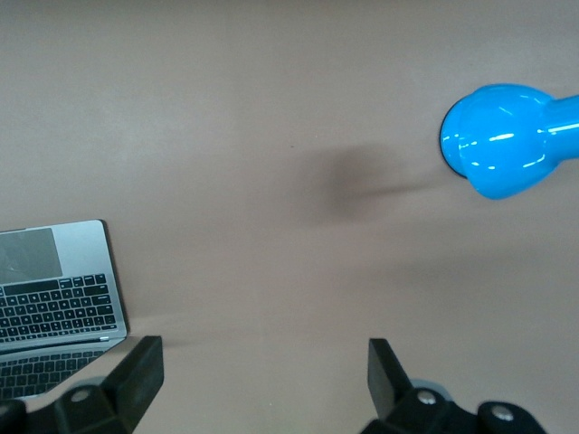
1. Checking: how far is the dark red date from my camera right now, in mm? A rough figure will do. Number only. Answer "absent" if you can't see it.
absent
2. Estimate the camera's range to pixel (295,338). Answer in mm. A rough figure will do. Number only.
621
